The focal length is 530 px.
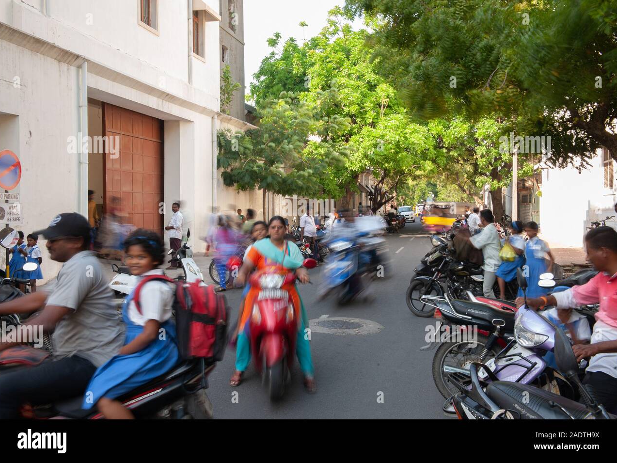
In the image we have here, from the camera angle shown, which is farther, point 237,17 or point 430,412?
point 237,17

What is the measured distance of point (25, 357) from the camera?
303cm

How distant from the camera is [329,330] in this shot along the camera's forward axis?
25.6ft

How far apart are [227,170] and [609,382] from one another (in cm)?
1891

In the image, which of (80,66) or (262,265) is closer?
(262,265)

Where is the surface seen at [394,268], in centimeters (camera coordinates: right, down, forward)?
(250, 109, 1549)

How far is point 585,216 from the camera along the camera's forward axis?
21833mm

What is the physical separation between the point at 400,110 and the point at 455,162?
10573 mm

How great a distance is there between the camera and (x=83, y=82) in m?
12.7

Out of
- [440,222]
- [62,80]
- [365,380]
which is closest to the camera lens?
[365,380]

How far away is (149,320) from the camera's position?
2.98 meters

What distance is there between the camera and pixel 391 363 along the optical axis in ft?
20.1

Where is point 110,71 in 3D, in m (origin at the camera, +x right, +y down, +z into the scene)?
(-5.16, -4.18, 13.86)

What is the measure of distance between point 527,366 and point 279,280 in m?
2.16

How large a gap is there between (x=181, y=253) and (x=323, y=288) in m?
3.77

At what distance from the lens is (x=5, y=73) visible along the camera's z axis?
1048 centimetres

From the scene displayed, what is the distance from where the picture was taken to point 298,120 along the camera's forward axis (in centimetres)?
2127

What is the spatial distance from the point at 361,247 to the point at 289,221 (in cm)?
1865

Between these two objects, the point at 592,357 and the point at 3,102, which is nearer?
the point at 592,357

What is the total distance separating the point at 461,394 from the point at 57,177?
11.0 metres

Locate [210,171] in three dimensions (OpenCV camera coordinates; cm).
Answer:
(-367, -223, 1994)

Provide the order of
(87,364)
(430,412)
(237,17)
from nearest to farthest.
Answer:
(87,364)
(430,412)
(237,17)

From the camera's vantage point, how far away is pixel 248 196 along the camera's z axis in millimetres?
24343
